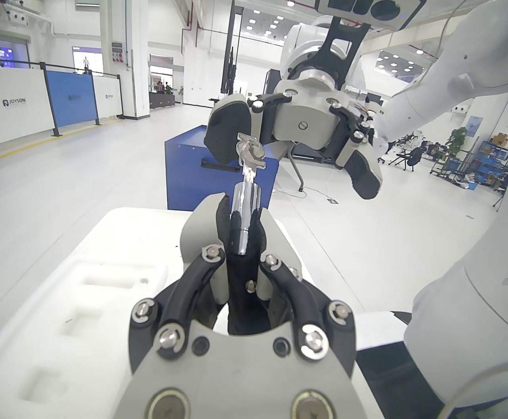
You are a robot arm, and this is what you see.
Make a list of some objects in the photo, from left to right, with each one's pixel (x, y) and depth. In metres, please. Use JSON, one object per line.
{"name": "white foam tray", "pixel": [64, 354], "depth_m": 0.241}
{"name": "blue barrier panel", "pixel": [72, 95], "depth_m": 3.368}
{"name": "white barrier panel", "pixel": [107, 90], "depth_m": 4.501}
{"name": "blue storage shelf", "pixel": [188, 183], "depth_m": 0.711}

